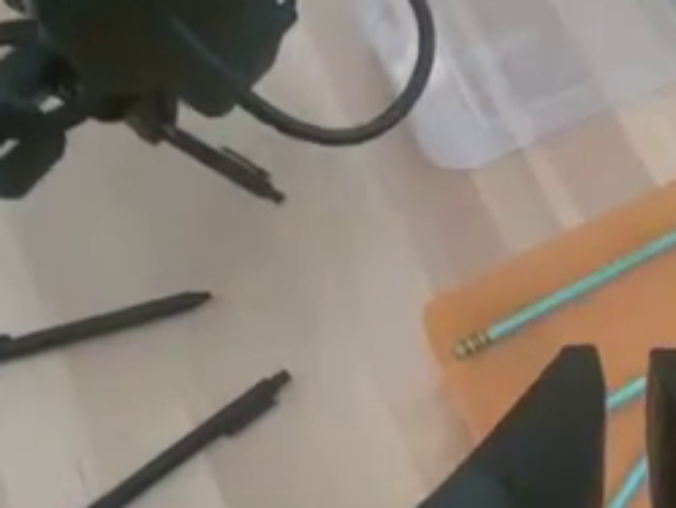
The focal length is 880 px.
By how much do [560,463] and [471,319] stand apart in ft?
1.313

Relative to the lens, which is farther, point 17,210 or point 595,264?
point 17,210

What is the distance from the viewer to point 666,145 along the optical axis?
483 millimetres

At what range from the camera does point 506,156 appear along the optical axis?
1.630ft

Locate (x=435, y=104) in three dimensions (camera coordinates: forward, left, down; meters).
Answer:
(0.512, -0.058, -0.087)

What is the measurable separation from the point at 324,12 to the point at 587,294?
234 millimetres

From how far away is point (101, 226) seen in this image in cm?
52.0

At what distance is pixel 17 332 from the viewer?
50.7 cm

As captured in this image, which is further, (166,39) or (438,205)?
(438,205)

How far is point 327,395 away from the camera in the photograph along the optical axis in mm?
471

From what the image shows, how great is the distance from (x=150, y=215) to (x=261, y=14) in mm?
192

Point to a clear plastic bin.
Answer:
(544, 1)

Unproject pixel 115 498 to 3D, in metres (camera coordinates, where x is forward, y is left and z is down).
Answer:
(0.466, 0.106, 0.121)

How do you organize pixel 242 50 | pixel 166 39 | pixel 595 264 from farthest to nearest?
pixel 595 264 → pixel 242 50 → pixel 166 39

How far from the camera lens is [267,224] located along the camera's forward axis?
0.506 metres

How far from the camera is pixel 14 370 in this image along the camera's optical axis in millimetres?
501

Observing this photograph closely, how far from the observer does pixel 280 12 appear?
0.366 m

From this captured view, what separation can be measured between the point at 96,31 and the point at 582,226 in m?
0.282
